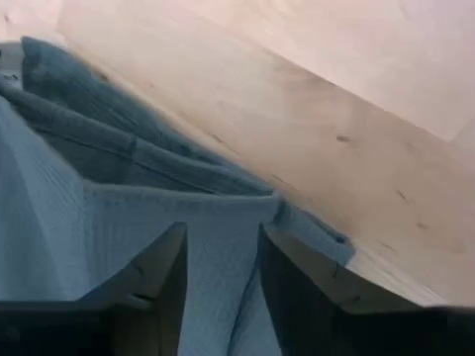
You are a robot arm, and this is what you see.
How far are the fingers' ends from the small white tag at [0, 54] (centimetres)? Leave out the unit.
19.2
